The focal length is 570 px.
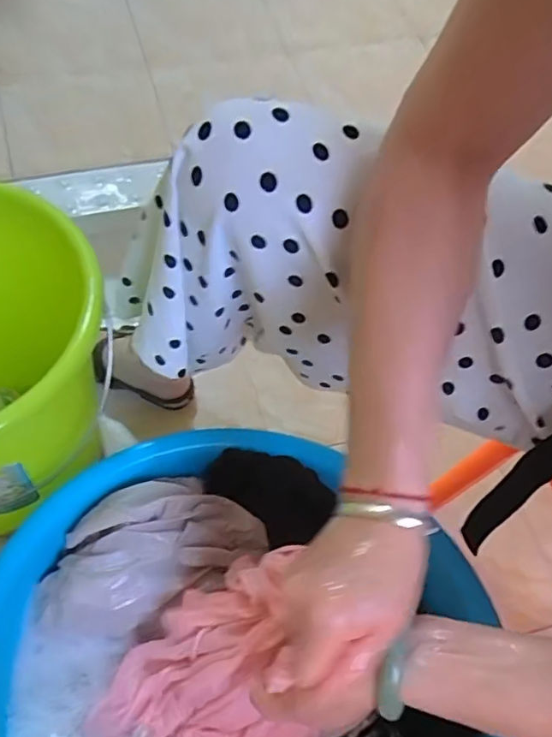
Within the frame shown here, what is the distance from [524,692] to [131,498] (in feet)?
1.22

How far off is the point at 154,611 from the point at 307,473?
8.27 inches

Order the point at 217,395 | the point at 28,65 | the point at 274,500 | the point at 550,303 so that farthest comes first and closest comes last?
the point at 28,65 > the point at 217,395 > the point at 274,500 > the point at 550,303

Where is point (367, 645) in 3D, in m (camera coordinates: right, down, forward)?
(0.050, 0.156, 0.302)

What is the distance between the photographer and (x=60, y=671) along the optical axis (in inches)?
19.59

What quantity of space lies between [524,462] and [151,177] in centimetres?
84.2

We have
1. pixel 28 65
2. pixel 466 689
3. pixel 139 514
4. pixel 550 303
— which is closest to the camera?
pixel 466 689

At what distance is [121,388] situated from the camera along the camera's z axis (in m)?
0.77

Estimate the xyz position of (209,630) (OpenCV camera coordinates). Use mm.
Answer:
(-57, 222, 447)

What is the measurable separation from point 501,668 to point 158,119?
1.21 m

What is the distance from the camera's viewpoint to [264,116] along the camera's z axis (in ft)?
1.30

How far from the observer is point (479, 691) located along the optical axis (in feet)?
0.99

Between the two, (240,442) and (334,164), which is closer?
(334,164)

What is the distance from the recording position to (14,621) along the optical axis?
1.625 ft

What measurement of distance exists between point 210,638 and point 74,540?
0.17 metres

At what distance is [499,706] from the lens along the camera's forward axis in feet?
0.96

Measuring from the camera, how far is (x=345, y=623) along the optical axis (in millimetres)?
299

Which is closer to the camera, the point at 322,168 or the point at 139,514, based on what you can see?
the point at 322,168

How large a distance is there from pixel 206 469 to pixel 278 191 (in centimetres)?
30.8

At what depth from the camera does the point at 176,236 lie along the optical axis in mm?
450

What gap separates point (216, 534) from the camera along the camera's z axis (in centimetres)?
55.4

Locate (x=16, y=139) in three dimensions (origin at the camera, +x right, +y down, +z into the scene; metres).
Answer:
(-0.505, -0.426, 1.126)

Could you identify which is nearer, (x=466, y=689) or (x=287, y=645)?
(x=466, y=689)
